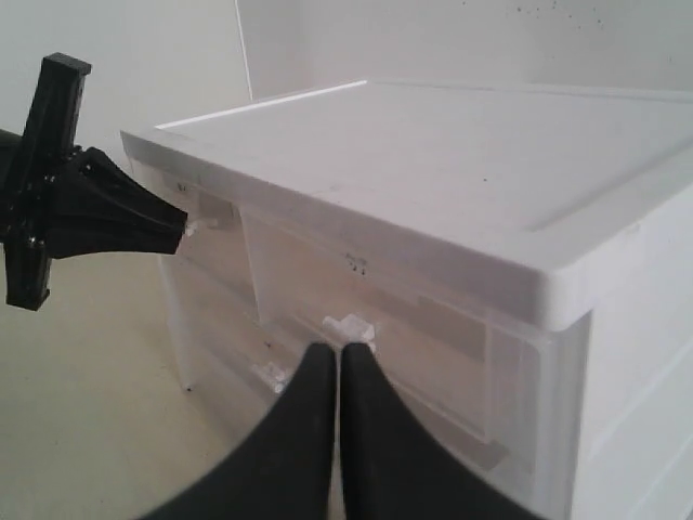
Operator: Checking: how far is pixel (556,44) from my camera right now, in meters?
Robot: 0.575 meters.
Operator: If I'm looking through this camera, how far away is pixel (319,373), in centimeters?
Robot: 10.0 centimeters.
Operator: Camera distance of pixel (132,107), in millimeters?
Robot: 825 millimeters.
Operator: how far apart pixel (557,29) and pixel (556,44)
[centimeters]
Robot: 1.5 centimeters.
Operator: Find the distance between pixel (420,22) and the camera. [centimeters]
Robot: 68.0 centimeters.
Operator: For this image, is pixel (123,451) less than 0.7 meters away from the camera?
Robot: Yep.
